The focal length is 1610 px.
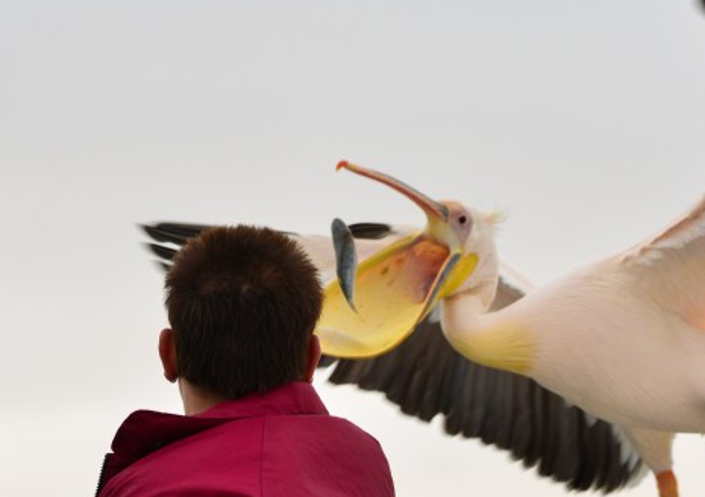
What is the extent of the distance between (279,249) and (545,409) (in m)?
6.09

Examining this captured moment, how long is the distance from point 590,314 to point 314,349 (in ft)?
14.6

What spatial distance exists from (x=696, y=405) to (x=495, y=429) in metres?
1.71

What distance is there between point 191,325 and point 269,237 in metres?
0.16

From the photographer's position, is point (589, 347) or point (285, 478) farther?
point (589, 347)

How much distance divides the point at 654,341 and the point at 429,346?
184 cm

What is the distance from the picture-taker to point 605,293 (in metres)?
6.60

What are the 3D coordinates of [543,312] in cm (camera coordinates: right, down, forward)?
(78, 26, 657)

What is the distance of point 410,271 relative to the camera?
6608mm

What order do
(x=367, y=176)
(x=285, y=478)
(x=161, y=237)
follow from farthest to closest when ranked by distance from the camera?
(x=161, y=237) > (x=367, y=176) > (x=285, y=478)

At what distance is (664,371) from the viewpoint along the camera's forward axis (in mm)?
6540

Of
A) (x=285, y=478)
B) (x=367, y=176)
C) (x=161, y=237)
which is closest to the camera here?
(x=285, y=478)

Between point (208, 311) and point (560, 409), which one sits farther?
point (560, 409)

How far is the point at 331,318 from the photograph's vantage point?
251 inches

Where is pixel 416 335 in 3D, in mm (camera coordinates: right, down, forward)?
(324, 444, 8200)

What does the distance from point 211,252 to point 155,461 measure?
30 cm

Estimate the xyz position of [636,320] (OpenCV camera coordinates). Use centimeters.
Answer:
(115, 29, 658)

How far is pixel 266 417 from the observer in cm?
204

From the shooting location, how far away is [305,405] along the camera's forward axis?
2102 mm

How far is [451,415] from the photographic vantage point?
8.15 m

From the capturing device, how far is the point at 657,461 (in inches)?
287

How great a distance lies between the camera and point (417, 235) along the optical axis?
21.7ft
